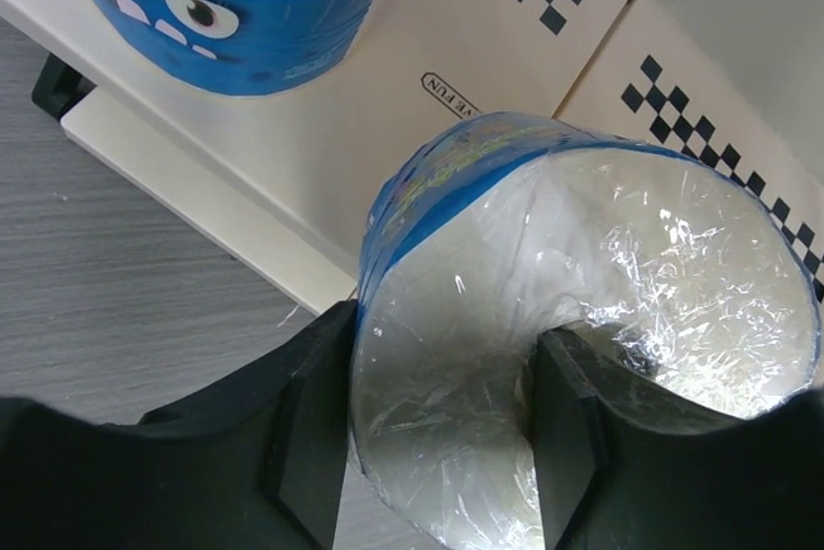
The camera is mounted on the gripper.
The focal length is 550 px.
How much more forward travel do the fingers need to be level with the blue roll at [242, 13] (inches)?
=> about 2.8in
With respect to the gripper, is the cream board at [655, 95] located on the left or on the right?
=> right
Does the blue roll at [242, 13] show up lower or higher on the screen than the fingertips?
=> higher
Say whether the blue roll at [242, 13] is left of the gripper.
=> yes
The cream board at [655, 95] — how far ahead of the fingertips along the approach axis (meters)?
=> about 0.177m
